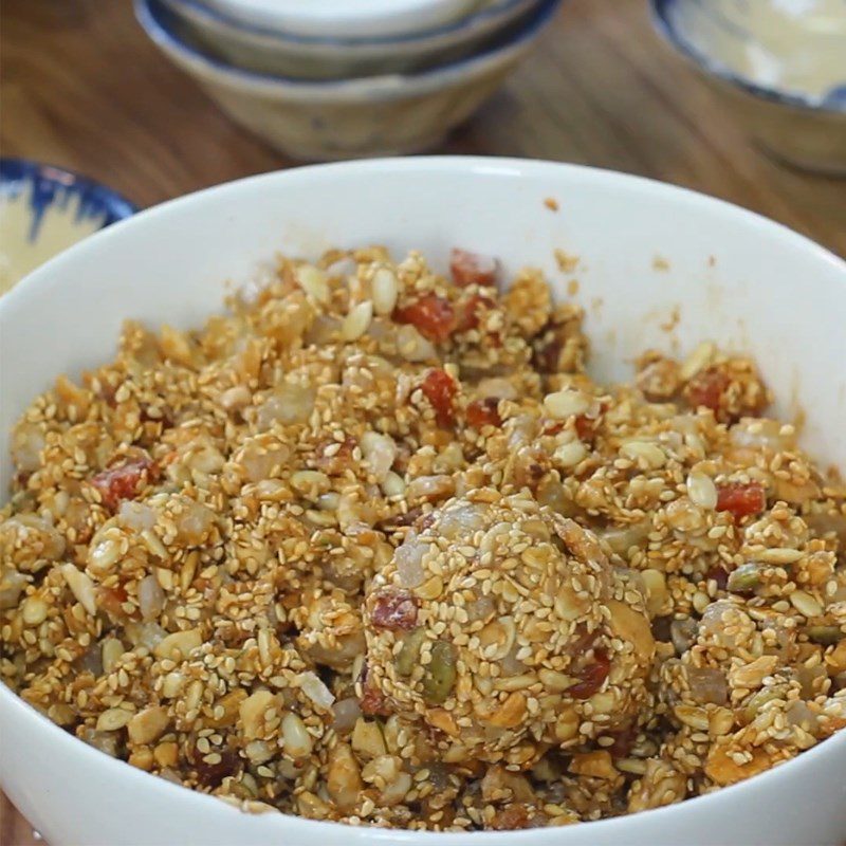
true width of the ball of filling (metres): 0.054
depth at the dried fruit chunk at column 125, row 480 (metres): 0.452
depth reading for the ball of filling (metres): 0.397
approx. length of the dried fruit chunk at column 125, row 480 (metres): 0.013
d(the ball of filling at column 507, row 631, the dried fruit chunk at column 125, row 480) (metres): 0.099
